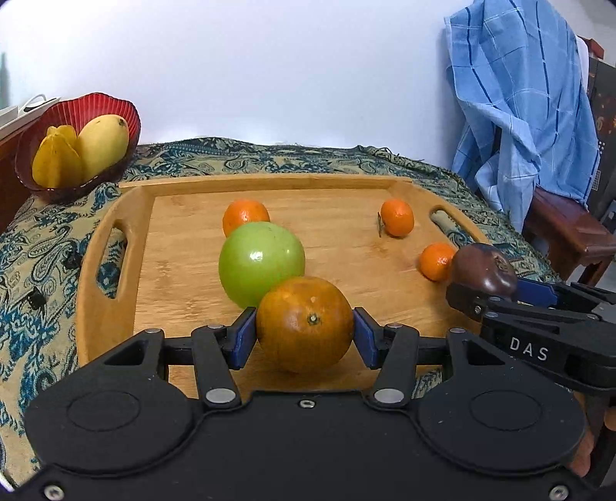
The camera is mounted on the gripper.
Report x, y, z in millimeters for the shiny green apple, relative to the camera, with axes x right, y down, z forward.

(-27, 13, 172)

